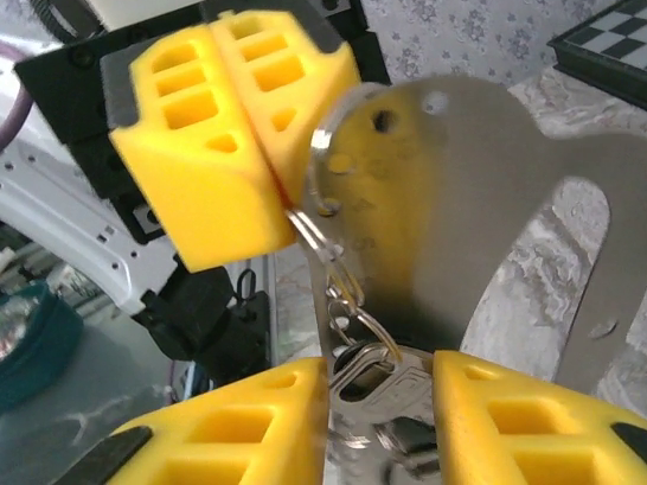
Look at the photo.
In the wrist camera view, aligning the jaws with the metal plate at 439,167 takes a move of 0.010 m right and 0.042 m up.
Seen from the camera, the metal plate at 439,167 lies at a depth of 0.083 m.
